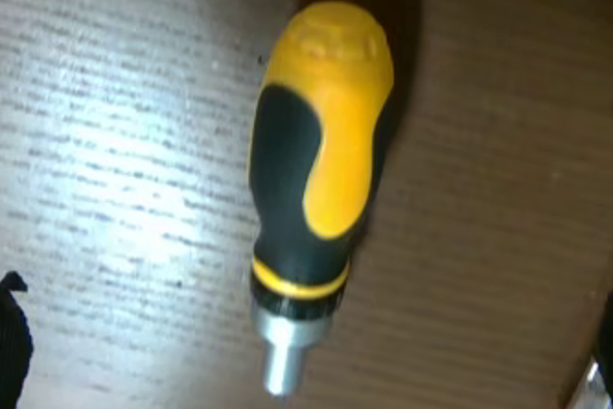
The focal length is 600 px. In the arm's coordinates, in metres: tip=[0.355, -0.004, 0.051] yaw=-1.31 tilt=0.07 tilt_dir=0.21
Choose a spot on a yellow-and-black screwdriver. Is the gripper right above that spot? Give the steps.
Yellow-and-black screwdriver: pixel (323, 129)
Spot straight below the gripper: (307, 221)
Offset right in the picture ≈ 0.004 m
Offset up in the picture ≈ 0.022 m
Picture right, in the arm's axes = (cos(yaw), sin(yaw)) = (cos(-1.31), sin(-1.31)) = (0.258, -0.966)
Picture up, in the arm's axes = (-sin(yaw), cos(yaw)) = (0.966, 0.258)
Move = offset right · picture right + offset up · picture up = 0.004 · (0.258, -0.966) + 0.022 · (0.966, 0.258) = (0.022, 0.002) m
Target = tip + move = (0.355, -0.004) + (0.022, 0.002) = (0.377, -0.002) m
Length of the move = √(0.022² + 0.002²) = 0.022 m
Lined up (within 0.02 m)? 0.022 ≥ 0.02, so no
